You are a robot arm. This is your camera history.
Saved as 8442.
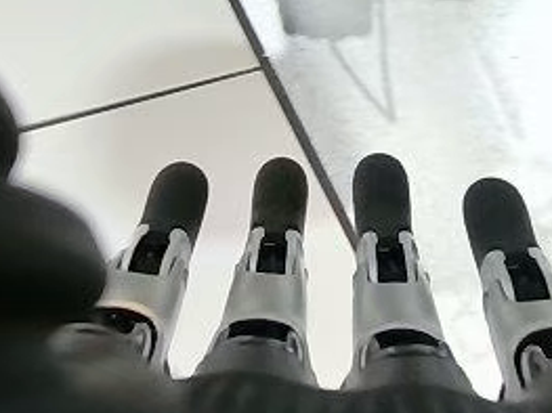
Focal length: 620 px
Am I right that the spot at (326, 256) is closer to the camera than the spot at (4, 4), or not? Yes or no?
no

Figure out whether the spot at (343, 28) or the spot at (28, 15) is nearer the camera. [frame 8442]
Closer: the spot at (28, 15)

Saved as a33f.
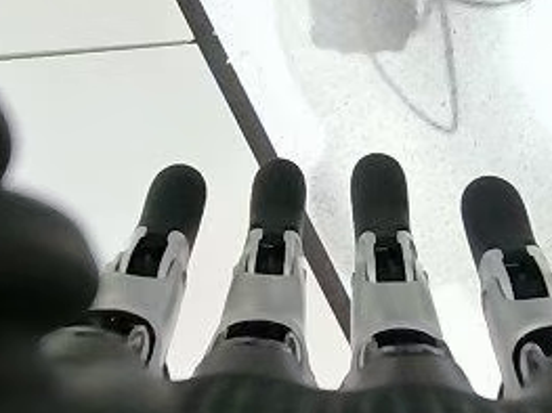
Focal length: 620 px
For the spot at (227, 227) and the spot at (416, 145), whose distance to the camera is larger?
The spot at (416, 145).

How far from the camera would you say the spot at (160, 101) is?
460 millimeters or so.

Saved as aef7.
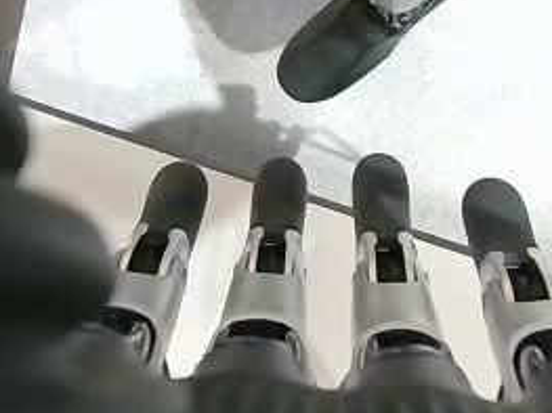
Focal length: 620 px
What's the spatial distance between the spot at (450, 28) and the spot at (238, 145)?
My estimate is 218 millimeters.

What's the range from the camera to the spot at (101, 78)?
Approximately 597 millimeters.

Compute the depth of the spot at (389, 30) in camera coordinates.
That's 513 millimeters.

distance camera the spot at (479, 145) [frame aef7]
Close to 568 millimeters.

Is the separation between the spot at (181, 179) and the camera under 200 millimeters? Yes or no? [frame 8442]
yes

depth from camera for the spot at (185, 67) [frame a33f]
Looks like 514 millimeters.

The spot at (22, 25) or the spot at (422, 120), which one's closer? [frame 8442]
Looks like the spot at (22, 25).

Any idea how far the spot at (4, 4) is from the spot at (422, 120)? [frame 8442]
About 412 millimeters, straight-line.

